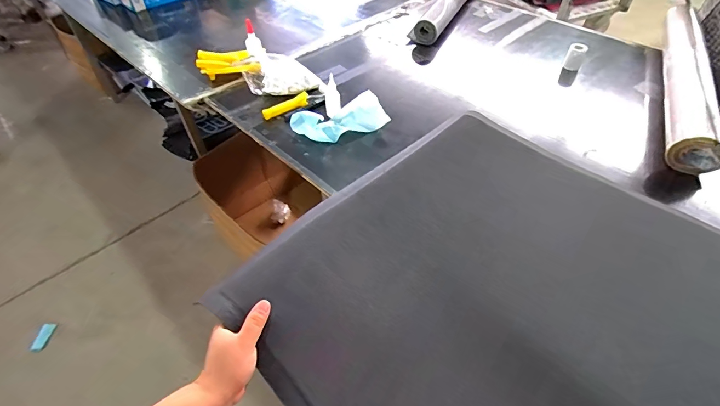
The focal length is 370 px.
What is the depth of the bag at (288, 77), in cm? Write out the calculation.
Edge pixels: (243, 76), (322, 81)
Physical size: about 22.9 cm
Apparent size = sqrt((322 - 243)^2 + (81 - 76)^2) = 79 px
Distance = focal length * physical size / apparent size = 370 * 22.9 / 79 = 107.3 cm
